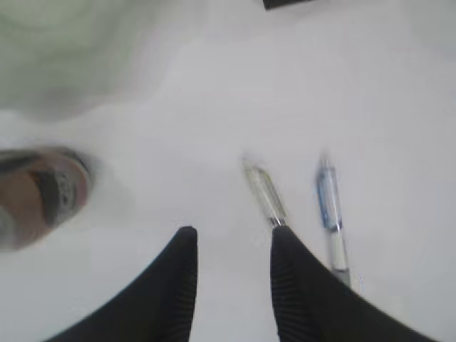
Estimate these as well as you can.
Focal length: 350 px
1. Which side of the fingers is the blue pen at pixel <329, 203> on, and how far over? Reply in plain English.
7.7 centimetres right to line up with the blue pen at pixel <329, 203>.
2. Which side of the fingers is the yellow-green pen at pixel <263, 194> on, and how far over? Reply in plain English.
2.5 centimetres right to line up with the yellow-green pen at pixel <263, 194>.
3. Question for the scene: gripper goes 10 centimetres ahead in its facing direction — is the blue pen at pixel <329, 203> still beyond it?
yes
4. What forward distance along the gripper's axis separates the fingertips from the yellow-green pen at pixel <263, 194>? Reply in plain English.
Looks like 14.5 centimetres.
